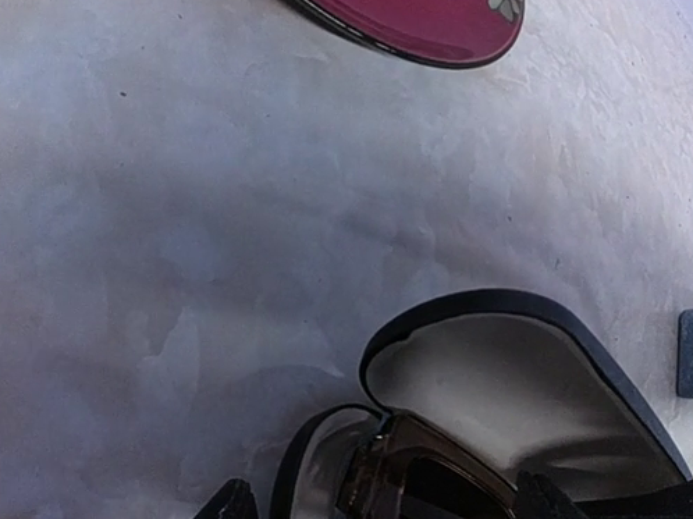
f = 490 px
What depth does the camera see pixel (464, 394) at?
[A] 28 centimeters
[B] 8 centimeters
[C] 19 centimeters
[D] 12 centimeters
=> [D]
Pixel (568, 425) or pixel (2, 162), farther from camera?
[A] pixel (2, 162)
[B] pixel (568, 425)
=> [B]
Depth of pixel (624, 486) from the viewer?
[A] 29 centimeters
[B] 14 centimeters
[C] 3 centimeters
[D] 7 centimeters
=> [B]
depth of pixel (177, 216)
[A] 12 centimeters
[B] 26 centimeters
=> [A]
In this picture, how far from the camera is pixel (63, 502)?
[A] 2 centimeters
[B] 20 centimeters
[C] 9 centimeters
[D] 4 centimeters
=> [C]
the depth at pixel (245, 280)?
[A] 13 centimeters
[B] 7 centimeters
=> [A]
